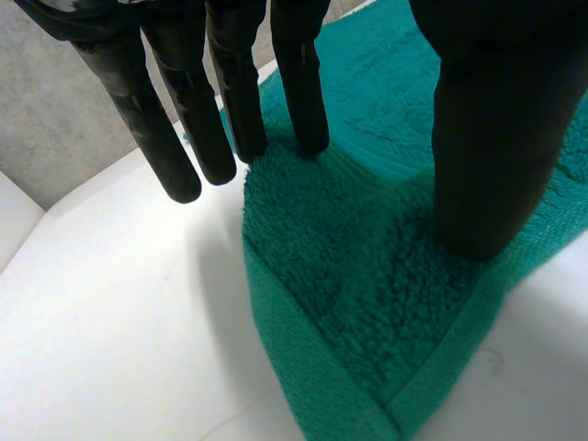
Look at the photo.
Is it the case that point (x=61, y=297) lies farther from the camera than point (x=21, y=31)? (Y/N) N.
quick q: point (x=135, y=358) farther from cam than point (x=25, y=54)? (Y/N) N.
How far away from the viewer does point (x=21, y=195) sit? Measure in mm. Roughly 519 millimeters.
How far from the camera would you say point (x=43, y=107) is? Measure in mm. Roughly 509 millimeters.
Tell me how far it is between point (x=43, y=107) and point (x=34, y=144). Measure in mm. Roughly 57 millimeters.
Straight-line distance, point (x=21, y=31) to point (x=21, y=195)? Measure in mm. Roughly 220 millimeters.
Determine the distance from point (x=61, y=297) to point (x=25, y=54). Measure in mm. Roughly 409 millimeters.
